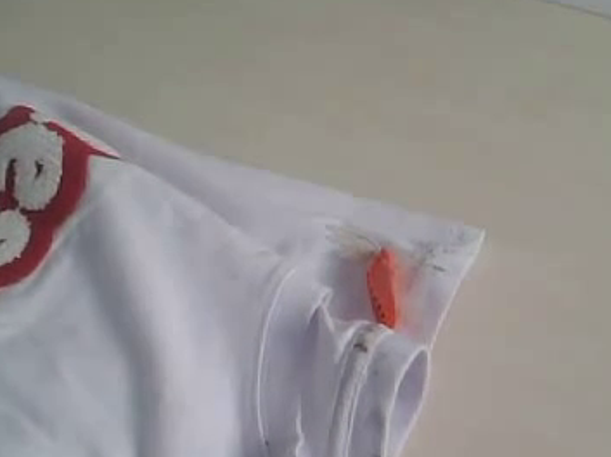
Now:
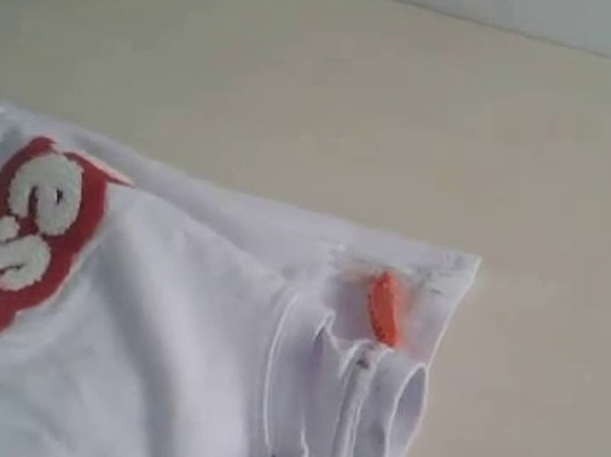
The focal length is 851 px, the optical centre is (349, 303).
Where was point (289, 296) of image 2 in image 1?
[284, 273]
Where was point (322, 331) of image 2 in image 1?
[318, 311]
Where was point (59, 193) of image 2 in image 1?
[39, 165]
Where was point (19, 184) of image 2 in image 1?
out of view
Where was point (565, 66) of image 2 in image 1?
[571, 31]
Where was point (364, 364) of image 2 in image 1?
[362, 347]
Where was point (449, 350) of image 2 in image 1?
[450, 330]
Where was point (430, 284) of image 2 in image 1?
[431, 261]
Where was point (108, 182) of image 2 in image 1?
[90, 154]
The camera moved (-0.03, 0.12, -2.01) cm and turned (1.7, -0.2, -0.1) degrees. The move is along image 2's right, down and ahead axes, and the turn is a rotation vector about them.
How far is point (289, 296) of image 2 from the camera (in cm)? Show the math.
In image 1: (284, 273)
Lens distortion: small
With the camera's turn undone = (284, 273) rotated by (-1.7, 0.2, 0.1) degrees = (287, 298)
Shift in x = 287 - 289 = -2 px, too small to triangulate
Estimated depth: about 39.8 cm
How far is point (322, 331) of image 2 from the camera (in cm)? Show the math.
In image 1: (318, 311)
Lens distortion: small
With the camera's turn undone = (318, 311) rotated by (-1.7, 0.2, 0.1) degrees = (321, 336)
Shift in y = 336 - 331 = 5 px, too small to triangulate
Estimated depth: about 38.4 cm
